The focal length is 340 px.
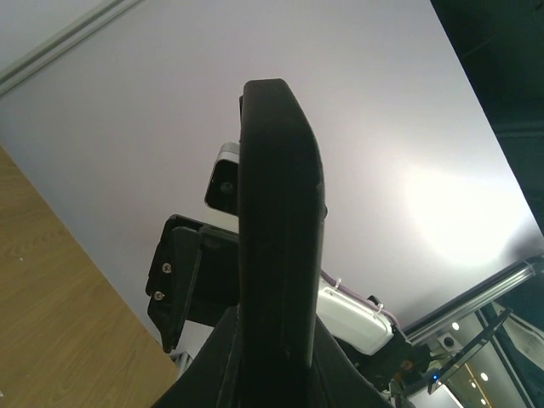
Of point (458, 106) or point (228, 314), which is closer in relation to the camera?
point (228, 314)

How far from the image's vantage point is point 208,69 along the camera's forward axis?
72.9cm

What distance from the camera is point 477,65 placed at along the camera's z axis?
247.8 centimetres

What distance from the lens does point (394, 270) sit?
84.4 centimetres

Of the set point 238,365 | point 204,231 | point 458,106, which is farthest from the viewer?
point 458,106

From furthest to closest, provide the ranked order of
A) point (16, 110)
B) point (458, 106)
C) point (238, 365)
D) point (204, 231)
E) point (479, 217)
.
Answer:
point (479, 217) > point (458, 106) > point (16, 110) > point (204, 231) > point (238, 365)

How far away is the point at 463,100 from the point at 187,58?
0.640m

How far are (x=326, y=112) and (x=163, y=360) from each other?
66.7 centimetres

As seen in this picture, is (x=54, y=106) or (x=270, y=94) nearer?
(x=270, y=94)

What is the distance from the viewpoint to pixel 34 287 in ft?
1.738

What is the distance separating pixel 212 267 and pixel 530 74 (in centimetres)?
258.8

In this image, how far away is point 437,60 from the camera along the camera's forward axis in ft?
2.502

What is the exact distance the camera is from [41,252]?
1.931 ft

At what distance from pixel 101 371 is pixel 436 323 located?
775mm

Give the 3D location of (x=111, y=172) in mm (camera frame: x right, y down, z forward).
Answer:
(-360, -70, 747)

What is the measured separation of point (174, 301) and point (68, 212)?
69.3 centimetres

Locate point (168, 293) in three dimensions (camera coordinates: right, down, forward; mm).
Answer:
(-69, 60, 223)

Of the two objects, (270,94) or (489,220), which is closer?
(270,94)

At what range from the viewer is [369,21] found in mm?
737

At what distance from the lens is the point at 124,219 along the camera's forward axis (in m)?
0.766

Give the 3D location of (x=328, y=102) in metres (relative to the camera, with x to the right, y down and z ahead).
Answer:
(0.127, -0.231, 0.759)

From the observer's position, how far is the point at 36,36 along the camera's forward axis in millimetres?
642

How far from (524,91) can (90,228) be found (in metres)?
2.534
